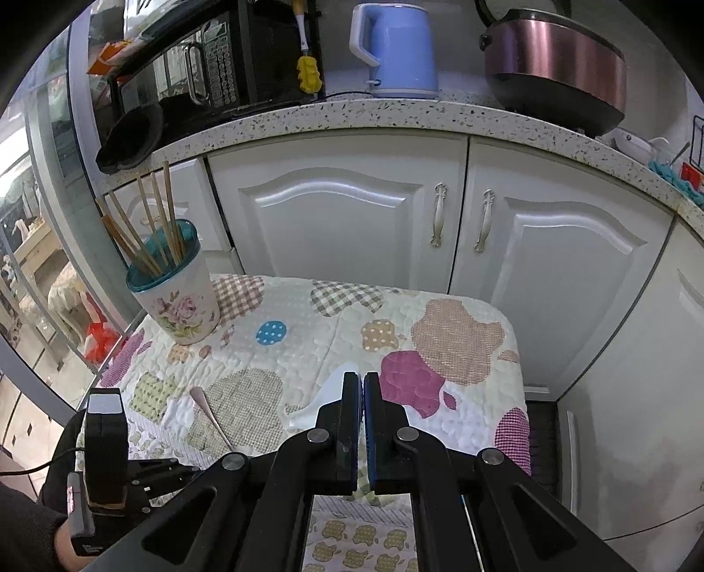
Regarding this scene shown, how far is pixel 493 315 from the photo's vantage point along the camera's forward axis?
0.331m

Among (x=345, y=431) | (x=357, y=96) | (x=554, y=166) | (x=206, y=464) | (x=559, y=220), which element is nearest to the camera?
(x=345, y=431)

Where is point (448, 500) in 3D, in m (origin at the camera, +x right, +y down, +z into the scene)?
(0.022, 0.044, 0.049)

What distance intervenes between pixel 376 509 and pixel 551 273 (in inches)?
17.66

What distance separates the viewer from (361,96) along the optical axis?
560mm

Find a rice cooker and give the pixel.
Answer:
(559, 66)

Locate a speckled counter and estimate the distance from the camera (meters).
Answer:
(352, 119), 0.288 meters

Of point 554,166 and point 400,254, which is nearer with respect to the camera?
point 554,166

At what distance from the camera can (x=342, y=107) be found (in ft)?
0.911

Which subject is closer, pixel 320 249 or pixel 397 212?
pixel 397 212

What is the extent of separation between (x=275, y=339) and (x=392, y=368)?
0.150 m

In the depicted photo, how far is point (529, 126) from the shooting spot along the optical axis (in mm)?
226

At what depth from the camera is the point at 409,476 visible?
0.065 meters

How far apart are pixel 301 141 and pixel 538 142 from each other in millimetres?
333

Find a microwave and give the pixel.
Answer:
[211,66]

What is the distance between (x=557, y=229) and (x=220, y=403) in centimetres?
53.0

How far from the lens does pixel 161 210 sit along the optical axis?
0.291 m

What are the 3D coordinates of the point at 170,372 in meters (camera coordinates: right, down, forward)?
(-0.250, 0.082, 0.300)

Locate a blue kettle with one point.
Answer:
[396,49]

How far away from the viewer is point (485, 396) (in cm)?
25.4

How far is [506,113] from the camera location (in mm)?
227
